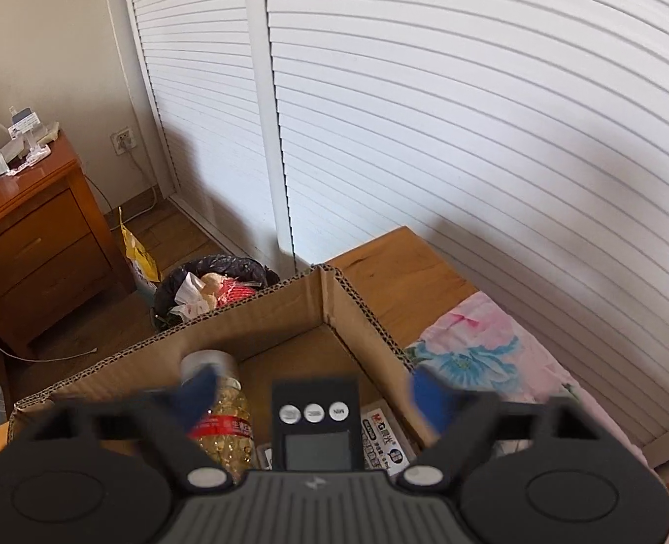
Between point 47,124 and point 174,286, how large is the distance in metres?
0.772

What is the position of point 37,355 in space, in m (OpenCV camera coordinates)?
(-0.909, 0.251, 0.830)

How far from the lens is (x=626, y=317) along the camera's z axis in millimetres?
297

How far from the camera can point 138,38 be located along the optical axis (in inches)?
33.87

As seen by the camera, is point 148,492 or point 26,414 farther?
point 26,414

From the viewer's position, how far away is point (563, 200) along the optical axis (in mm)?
303

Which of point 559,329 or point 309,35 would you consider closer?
point 559,329

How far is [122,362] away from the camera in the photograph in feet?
0.640

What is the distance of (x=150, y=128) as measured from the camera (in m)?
1.122

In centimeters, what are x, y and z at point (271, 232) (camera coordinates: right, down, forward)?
(-15.4, -9.7, 88.9)

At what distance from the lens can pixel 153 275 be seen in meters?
0.793

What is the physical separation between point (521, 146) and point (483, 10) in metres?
0.136

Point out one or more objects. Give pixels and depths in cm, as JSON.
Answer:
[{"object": "flat labelled packet", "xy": [386, 445], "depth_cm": 19.6}, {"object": "black digital timer", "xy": [316, 423], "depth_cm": 12.6}, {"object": "cardboard box", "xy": [280, 307], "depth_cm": 24.2}]

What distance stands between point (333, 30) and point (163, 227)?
1079mm

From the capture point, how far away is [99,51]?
2.754 feet

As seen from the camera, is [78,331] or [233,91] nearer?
[233,91]

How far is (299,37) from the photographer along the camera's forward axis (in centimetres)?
42.6

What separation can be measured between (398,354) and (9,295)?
100.3cm
